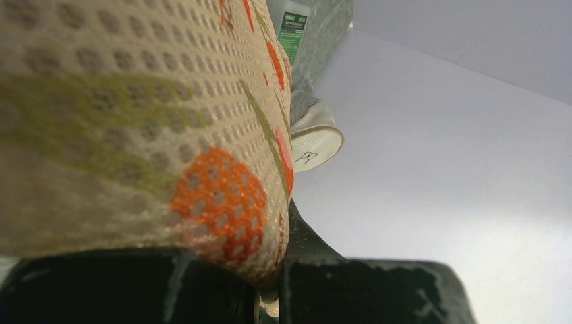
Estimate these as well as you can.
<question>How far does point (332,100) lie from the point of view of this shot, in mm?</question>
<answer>About 799 millimetres.</answer>
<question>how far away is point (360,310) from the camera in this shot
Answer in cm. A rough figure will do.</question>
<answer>About 3 centimetres.</answer>
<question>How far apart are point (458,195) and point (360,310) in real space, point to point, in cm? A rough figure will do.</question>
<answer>About 76 centimetres.</answer>
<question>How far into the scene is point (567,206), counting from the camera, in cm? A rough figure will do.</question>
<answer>About 62 centimetres.</answer>
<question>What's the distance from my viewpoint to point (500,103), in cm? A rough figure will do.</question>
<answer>About 69 centimetres.</answer>
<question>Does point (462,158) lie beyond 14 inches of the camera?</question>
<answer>Yes.</answer>
